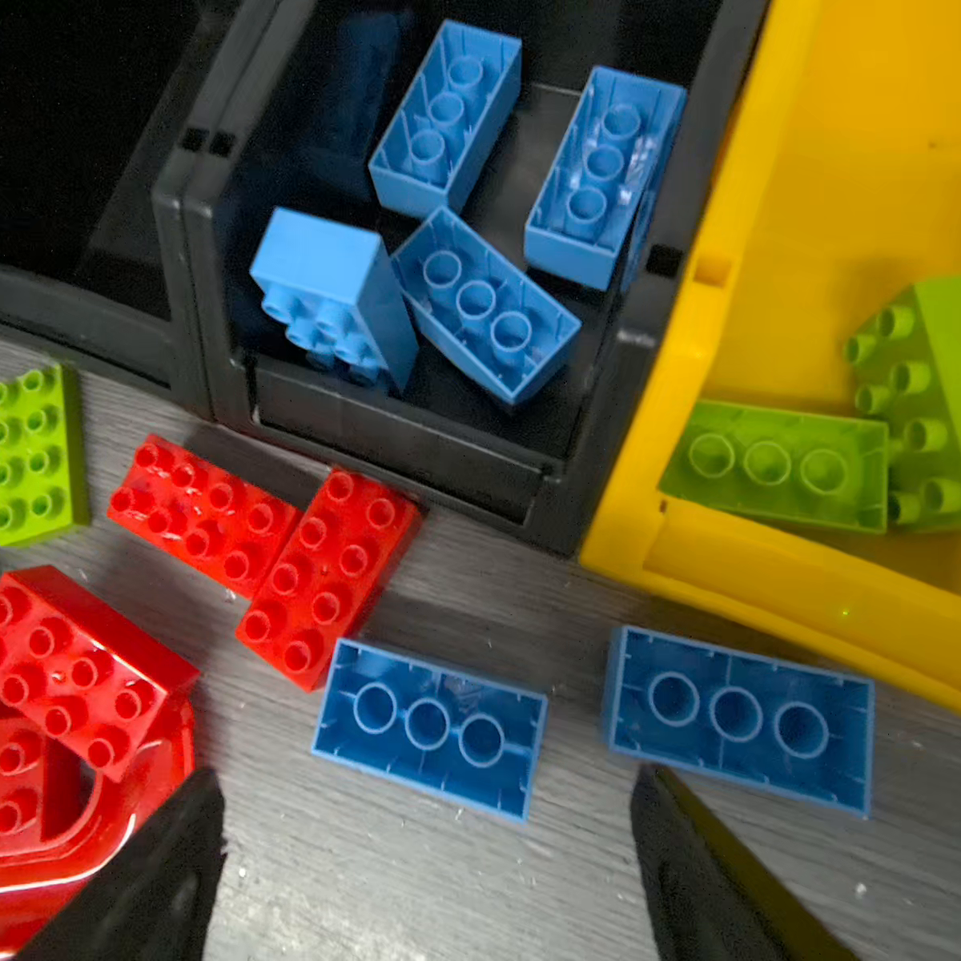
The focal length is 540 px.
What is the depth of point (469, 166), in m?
0.193
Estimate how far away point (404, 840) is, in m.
0.170
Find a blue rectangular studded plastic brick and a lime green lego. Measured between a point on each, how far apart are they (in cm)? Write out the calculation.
Blue rectangular studded plastic brick: pixel (425, 725), depth ~ 16.0 cm
Lime green lego: pixel (932, 355), depth ~ 14.6 cm
Offset across the image ~ 17.1 cm
Depth offset = 16.0 - 14.6 = 1.4 cm
Total distance = sqrt(offset across the image**2 + depth offset**2) = sqrt(17.1**2 + 1.4**2) = 17.2 cm
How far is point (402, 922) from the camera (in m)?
0.165
